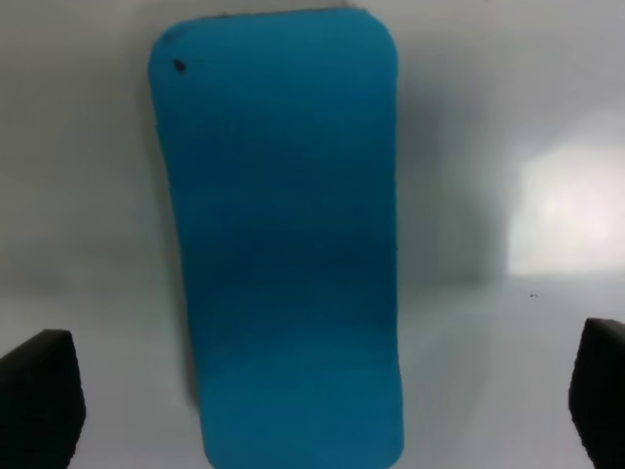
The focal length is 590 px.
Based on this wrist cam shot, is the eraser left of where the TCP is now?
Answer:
Yes.
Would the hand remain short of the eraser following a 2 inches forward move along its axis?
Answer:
No.
